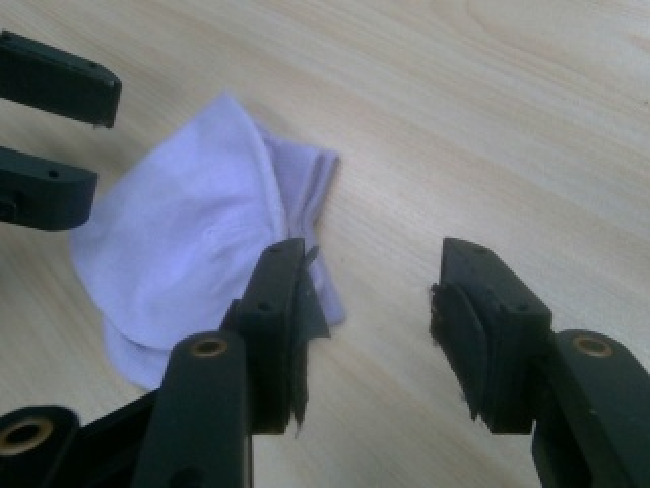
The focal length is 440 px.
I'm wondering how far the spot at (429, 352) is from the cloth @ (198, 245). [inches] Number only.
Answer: 3.5
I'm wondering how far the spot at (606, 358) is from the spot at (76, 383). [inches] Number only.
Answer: 6.9
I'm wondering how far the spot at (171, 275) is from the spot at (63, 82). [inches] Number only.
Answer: 3.3
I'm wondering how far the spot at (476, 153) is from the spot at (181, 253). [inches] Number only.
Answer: 4.5
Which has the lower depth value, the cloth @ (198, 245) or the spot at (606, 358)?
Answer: spot at (606, 358)
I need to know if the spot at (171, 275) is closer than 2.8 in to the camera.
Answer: No
